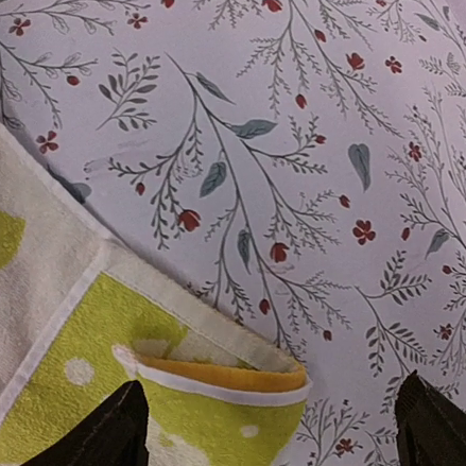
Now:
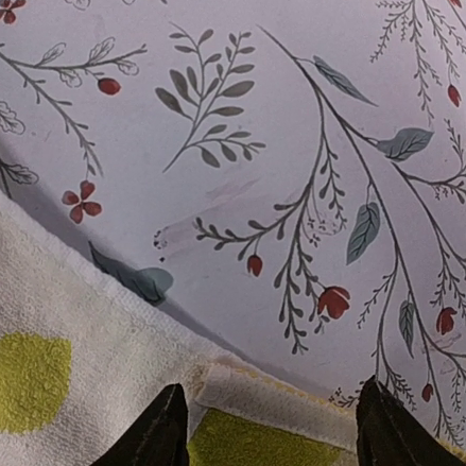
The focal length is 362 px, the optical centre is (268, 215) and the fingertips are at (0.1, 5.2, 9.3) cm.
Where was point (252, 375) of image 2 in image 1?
[130, 257]
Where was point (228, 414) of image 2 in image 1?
[112, 278]
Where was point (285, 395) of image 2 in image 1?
[151, 275]
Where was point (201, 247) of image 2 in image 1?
[110, 174]
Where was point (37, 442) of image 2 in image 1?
out of view
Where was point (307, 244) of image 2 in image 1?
[174, 181]
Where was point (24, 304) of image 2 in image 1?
[3, 194]
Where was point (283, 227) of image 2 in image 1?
[160, 169]
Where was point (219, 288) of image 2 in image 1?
[117, 199]
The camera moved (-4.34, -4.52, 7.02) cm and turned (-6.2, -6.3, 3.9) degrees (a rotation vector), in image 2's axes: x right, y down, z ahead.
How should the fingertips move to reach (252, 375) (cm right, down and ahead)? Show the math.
In image 1: (130, 257)
Lens distortion: noticeable, but triangulation still works here
Without the rotation = (130, 257) rotated by (6.2, 6.3, -3.9) degrees = (176, 224)
Shift in y = 224 - 375 = -151 px
Pixels from centre = 224 - 215 = 9 px
Depth = (focal length · move down - pixels from centre · move ahead) / shift = (362 · (-4.52) - 9 · 7.02) / (-151) = (-1636.24 - 63.18) / (-151) = -1699.42 / (-151) = 11.3 cm
Right of the camera ≈ -0.5 cm
Down from the camera ≈ 5.4 cm
From the fingertips = (right, down, depth) - fingertips = (-0.5, 5.4, 11.3) - (0.1, 5.2, 9.3) = (-0.6, 0.2, 2.0) cm
Between the fingers? no
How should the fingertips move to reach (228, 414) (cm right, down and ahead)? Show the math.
In image 1: (112, 278)
Lens distortion: too large to triangulate
Estimated depth ≈ 10.1 cm
Right of the camera ≈ -1.2 cm
Down from the camera ≈ 6.2 cm
From the fingertips = (right, down, depth) - fingertips = (-1.2, 6.2, 10.1) - (0.1, 5.2, 9.3) = (-1.3, 1.0, 0.8) cm
Between the fingers? maybe
